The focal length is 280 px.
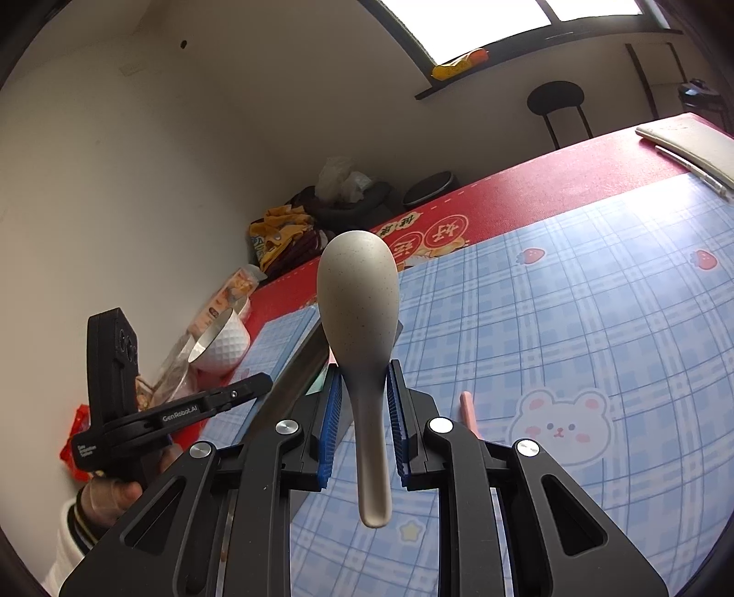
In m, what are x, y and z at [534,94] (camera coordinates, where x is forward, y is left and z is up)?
(0.666, -0.624, 0.764)

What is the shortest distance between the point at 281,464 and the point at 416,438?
0.123 ft

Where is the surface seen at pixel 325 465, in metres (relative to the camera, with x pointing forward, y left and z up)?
(0.069, 0.010, -0.044)

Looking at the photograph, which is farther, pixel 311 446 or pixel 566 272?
pixel 566 272

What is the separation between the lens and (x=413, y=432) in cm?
7.4

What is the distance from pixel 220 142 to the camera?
1.03 metres

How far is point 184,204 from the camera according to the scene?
2.830 feet

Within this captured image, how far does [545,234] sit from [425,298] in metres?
0.15

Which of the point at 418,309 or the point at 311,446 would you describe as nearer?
the point at 311,446

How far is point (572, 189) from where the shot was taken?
25.4cm

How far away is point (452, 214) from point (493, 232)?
0.11m

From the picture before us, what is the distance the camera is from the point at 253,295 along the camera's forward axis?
82.1 cm

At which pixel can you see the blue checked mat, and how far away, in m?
(596,298), 0.157 m

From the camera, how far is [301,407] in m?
0.09

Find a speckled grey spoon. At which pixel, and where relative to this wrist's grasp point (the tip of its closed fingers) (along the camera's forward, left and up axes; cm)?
(358, 294), offset (-3.1, 0.2, 4.0)

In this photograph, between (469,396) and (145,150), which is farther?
(145,150)

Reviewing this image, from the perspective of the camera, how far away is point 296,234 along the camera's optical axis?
0.89 m

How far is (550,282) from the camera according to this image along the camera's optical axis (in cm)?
19.9
